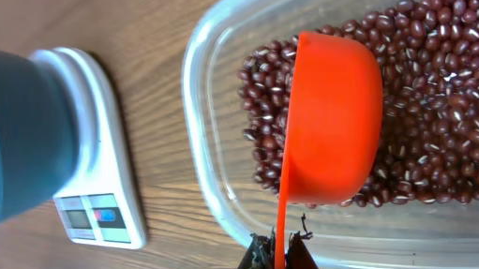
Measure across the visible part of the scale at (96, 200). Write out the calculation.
Actual size ≈ 21.6 cm
Edges: (62, 48), (106, 246)
Size in the image = √((106 − 62)² + (246 − 48)²) = 203 px
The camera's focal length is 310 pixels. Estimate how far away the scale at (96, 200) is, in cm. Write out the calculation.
Distance = focal length × actual size ÷ size in the image = 310 × 21.6 ÷ 203 = 33.0 cm
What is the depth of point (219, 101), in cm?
23.7
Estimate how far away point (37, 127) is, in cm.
24.8
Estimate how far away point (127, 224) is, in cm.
30.3
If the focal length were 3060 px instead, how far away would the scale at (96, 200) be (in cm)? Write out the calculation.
Distance = focal length × actual size ÷ size in the image = 3060 × 21.6 ÷ 203 = 325.6 cm
